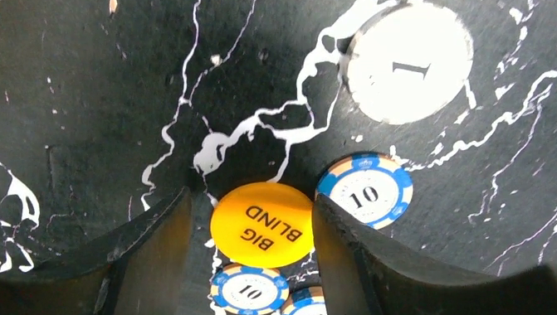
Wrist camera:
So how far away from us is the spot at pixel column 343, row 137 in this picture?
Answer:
14.0cm
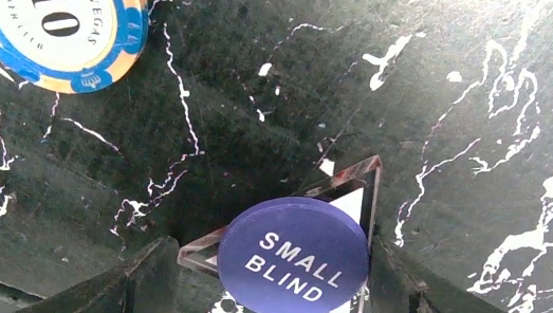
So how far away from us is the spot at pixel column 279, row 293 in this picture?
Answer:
13.9cm
